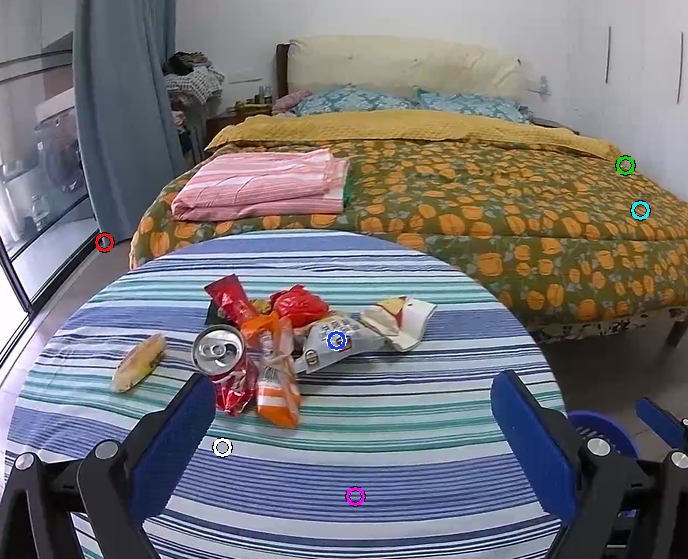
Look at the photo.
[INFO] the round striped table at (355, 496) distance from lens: 23.4 centimeters
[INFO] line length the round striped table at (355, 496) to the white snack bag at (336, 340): 14.8 centimeters
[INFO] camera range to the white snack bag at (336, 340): 32.5 centimeters
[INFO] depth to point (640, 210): 69.8 centimeters
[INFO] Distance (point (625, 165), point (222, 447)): 184.7 centimeters
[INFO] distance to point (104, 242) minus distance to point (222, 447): 126.2 centimeters
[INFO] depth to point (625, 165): 115.5 centimeters
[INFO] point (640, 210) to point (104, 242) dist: 233.4 centimeters
